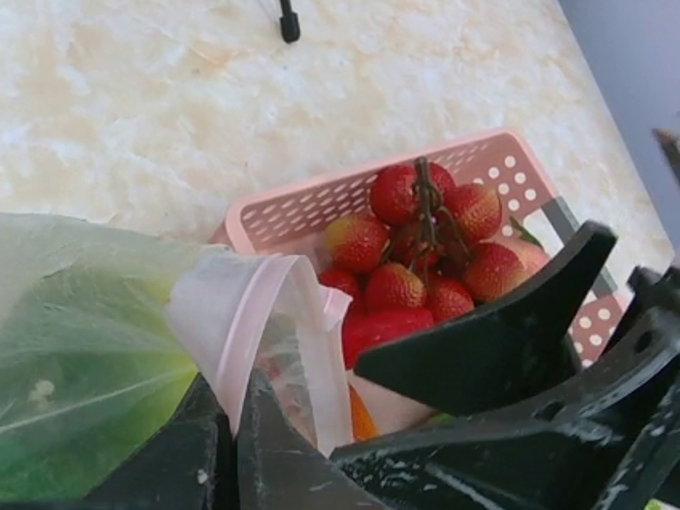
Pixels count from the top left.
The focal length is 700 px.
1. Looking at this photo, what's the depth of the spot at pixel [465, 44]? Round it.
75 centimeters
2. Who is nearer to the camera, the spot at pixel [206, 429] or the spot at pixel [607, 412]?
the spot at pixel [206, 429]
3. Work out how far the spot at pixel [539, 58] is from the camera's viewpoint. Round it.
83 centimeters
